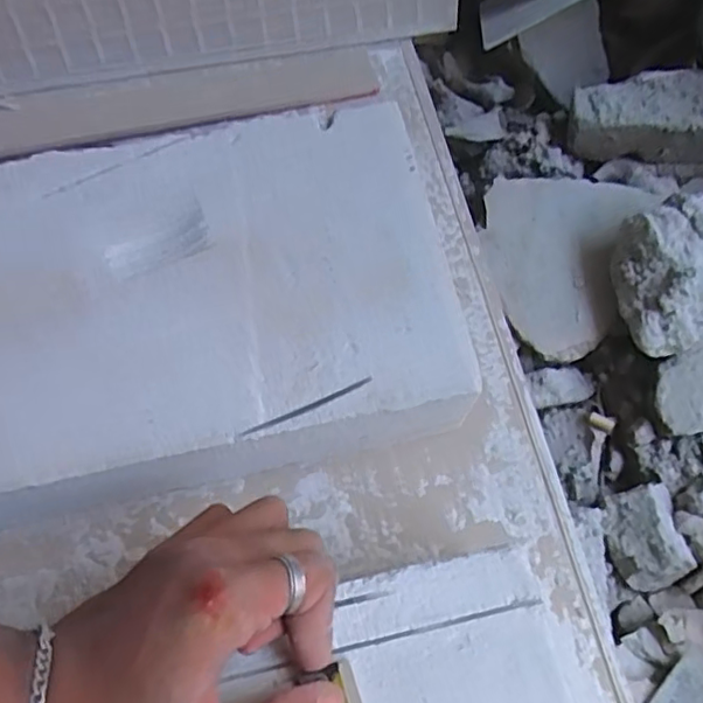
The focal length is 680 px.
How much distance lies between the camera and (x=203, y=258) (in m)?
0.381

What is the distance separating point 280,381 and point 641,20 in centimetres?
51.6

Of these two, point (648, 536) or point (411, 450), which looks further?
point (648, 536)

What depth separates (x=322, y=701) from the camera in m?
0.273

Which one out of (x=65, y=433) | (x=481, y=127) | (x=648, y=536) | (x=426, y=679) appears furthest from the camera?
(x=481, y=127)

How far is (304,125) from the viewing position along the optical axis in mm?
416

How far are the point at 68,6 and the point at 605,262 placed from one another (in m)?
0.428

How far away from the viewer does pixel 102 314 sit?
0.369 meters

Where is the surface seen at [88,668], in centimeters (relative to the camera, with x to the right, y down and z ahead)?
(-9.4, 11.3, 24.5)

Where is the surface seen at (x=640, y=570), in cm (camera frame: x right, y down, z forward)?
(20.8, 15.7, 49.0)

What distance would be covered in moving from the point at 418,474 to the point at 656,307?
218mm

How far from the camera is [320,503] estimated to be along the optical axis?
39.8 cm

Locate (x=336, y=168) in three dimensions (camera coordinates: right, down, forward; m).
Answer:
(-0.009, -0.108, 0.403)

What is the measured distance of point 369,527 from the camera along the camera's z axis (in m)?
0.395

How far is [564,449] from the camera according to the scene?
551mm

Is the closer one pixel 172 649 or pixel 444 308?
pixel 172 649

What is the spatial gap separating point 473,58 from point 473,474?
442 millimetres

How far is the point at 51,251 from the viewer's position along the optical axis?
1.251 ft

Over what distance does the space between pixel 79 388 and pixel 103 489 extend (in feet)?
0.177

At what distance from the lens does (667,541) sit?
47.8 centimetres

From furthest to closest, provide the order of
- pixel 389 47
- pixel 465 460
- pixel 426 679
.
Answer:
pixel 389 47
pixel 465 460
pixel 426 679

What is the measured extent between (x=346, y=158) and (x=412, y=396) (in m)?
0.152

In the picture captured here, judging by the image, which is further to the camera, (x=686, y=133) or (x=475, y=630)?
(x=686, y=133)
